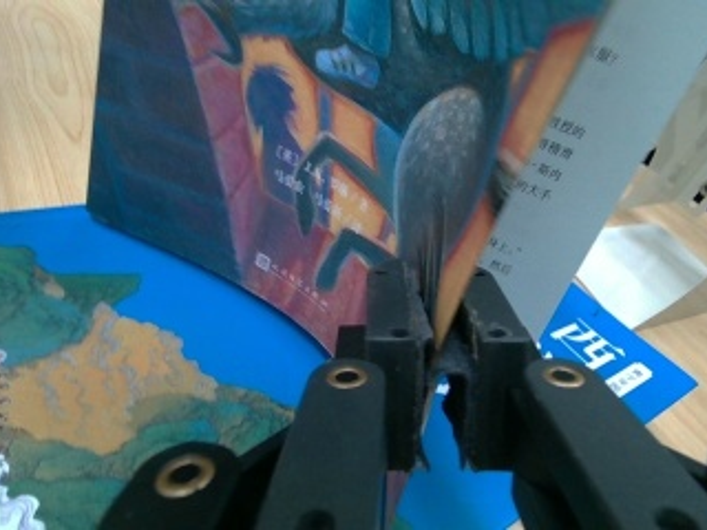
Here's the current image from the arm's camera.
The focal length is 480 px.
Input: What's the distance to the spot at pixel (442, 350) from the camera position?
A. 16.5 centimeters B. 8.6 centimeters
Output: B.
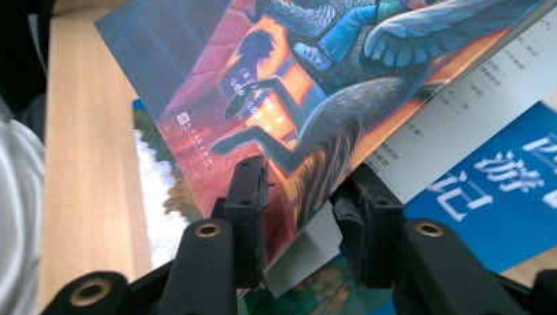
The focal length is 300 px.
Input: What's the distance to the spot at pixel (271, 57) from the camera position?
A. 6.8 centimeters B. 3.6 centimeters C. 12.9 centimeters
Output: C.
